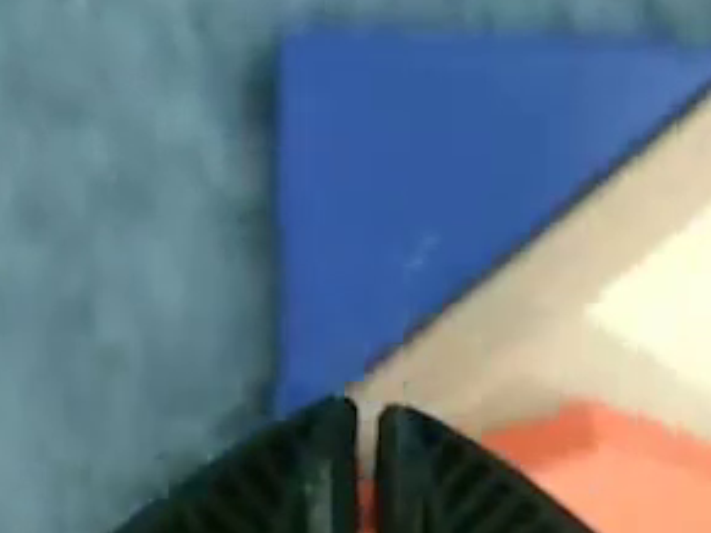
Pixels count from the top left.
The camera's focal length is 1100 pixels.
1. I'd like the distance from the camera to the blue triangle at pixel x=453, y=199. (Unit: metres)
0.117 metres
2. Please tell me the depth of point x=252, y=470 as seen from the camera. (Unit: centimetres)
11.0 centimetres
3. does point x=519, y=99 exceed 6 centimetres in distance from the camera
Yep
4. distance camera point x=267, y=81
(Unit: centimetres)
12.3 centimetres
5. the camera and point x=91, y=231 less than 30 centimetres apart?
Yep
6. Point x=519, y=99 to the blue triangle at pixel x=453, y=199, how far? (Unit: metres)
0.013 metres
